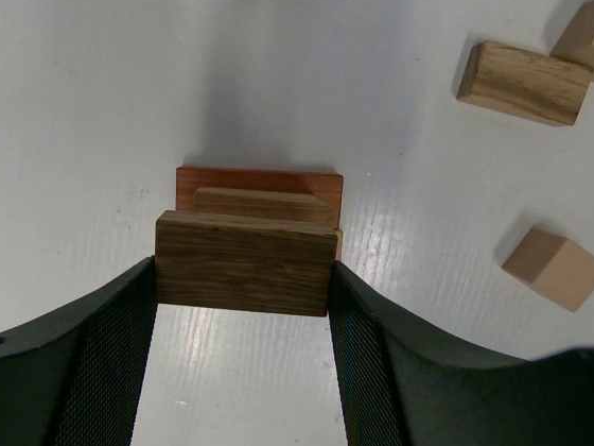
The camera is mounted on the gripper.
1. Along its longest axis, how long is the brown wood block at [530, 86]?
From one end to the other, the brown wood block at [530, 86] is roughly 61 mm.
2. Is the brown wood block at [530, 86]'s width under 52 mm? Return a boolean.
True
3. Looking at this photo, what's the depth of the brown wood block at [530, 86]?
The brown wood block at [530, 86] appears at a camera distance of 211 mm.
